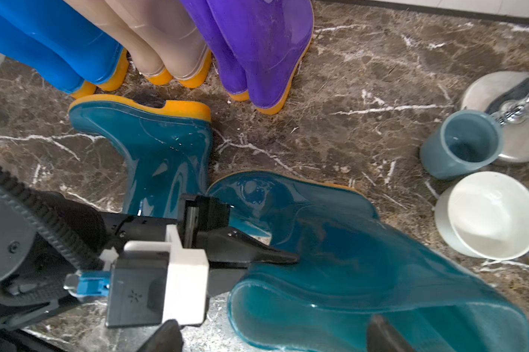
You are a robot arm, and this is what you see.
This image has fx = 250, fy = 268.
Measure the sideways offset of the grey-blue cup seen at <464, 144> from the jaws.
11.1 inches right
my fingertips and the white bowl seen at <490, 219>: how far apart?
16.3 inches
Teleop check — nudging the hand 5 inches forward, would it still be short of the grey-blue cup seen at <464, 144>? (yes/no)
yes
